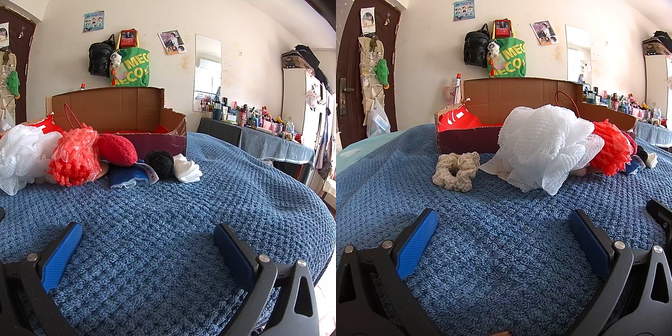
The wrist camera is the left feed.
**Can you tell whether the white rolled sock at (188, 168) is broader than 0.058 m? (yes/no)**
No.

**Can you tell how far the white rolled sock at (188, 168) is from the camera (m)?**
About 0.176 m.

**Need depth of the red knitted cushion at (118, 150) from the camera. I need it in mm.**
About 159 mm.

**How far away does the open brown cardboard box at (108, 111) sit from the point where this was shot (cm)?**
About 43.6 cm.

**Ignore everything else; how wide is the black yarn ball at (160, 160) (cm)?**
About 2.8 cm.

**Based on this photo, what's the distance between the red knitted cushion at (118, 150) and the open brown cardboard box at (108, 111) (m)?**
About 0.339 m.

